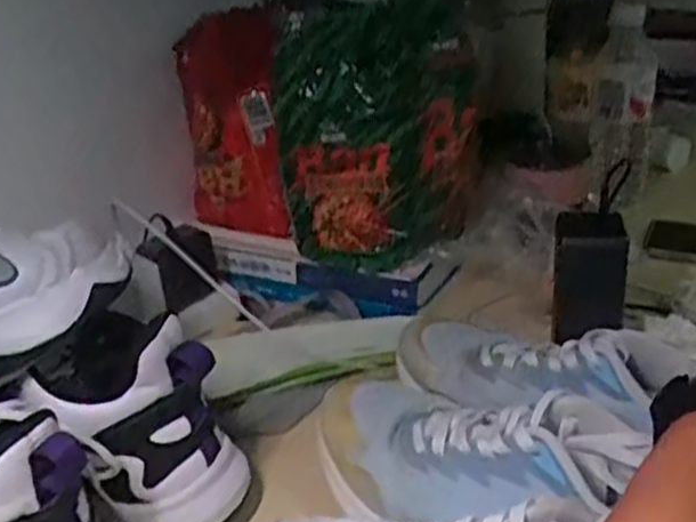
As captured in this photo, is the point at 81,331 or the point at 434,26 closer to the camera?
the point at 81,331

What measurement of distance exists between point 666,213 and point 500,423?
32.20 inches

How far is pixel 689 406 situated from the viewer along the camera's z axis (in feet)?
0.893

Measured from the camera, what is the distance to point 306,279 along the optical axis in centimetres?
79.3

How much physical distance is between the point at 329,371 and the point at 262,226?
23.1 cm

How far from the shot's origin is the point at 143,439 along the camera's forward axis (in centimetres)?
48.9

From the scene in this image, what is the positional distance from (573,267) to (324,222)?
0.744 ft

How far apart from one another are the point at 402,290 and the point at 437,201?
0.107 m

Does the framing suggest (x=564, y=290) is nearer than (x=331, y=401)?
No

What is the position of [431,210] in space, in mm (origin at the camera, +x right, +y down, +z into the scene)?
(82, -49, 805)

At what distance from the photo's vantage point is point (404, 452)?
20.01 inches

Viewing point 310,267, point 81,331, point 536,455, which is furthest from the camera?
point 310,267

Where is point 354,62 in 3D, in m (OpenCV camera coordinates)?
(0.005, -0.172, 0.712)

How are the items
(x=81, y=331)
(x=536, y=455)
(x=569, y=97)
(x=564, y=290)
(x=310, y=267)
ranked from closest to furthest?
1. (x=536, y=455)
2. (x=81, y=331)
3. (x=564, y=290)
4. (x=310, y=267)
5. (x=569, y=97)

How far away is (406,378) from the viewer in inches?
24.19

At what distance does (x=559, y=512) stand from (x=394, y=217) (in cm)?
38.1

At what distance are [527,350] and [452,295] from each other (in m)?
0.270

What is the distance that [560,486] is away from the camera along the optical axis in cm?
43.1

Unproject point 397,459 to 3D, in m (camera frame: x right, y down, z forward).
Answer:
(0.030, 0.122, 0.507)

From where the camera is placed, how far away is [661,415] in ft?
0.925

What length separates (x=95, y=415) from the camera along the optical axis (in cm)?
47.0

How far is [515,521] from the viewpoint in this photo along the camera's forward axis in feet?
1.267

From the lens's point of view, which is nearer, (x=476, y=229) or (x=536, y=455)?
(x=536, y=455)
